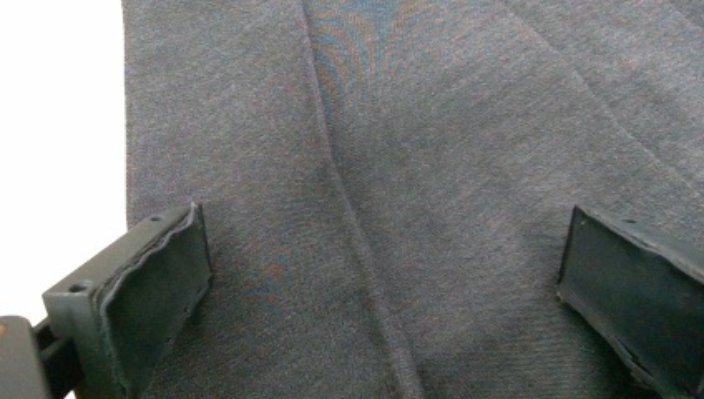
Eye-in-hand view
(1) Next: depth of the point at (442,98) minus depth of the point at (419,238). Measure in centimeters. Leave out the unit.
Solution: 2.4
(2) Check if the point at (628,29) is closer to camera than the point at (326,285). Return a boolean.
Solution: False
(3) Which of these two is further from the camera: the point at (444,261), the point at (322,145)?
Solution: point at (322,145)
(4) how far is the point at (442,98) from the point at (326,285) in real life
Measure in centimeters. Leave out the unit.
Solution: 8.3
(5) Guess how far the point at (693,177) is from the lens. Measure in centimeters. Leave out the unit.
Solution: 11.1
